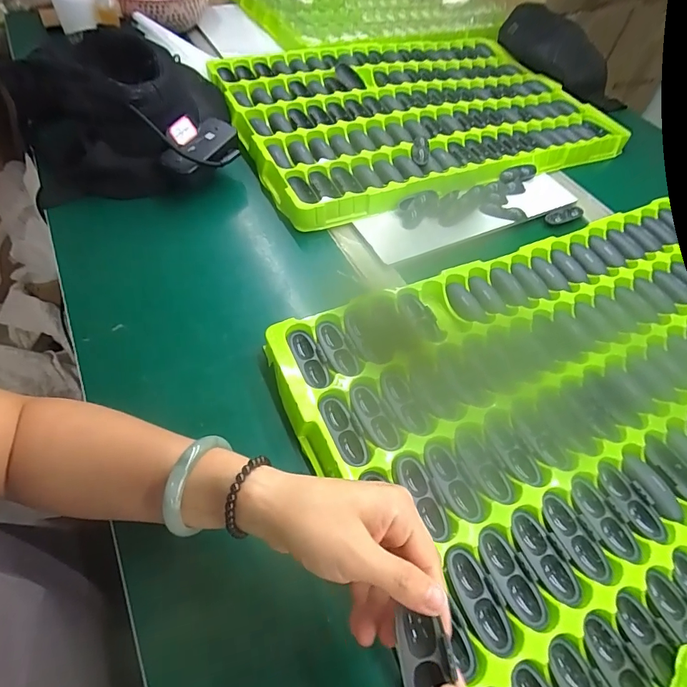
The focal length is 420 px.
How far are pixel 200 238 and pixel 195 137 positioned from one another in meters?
0.129

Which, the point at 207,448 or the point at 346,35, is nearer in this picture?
the point at 207,448

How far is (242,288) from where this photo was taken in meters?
0.451

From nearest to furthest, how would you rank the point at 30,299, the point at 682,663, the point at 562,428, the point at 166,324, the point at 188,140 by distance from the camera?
the point at 682,663, the point at 562,428, the point at 166,324, the point at 188,140, the point at 30,299

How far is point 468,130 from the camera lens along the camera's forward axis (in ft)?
2.000

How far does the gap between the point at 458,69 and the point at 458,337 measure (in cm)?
60.8

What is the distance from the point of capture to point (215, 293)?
17.57 inches

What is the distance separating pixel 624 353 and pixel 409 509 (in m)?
0.325

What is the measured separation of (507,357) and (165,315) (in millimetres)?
350

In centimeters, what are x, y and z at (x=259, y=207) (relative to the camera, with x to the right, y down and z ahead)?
(-10.9, -17.6, 53.9)

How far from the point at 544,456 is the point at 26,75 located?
0.684 metres

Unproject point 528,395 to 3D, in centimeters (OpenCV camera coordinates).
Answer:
(17.1, 4.8, 38.4)

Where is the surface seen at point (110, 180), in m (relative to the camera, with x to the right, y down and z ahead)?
(-0.288, -0.202, 0.515)

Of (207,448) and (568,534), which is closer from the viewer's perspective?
(207,448)

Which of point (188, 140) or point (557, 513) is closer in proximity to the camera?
point (557, 513)

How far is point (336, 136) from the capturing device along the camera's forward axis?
580mm

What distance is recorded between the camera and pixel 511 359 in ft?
1.331

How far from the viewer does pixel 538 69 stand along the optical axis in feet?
2.395

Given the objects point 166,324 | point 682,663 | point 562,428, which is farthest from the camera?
point 166,324

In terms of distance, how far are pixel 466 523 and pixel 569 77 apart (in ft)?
2.601

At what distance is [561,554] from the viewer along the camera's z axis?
31.0 centimetres

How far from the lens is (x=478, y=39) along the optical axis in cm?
82.9

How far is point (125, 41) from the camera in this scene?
534 mm
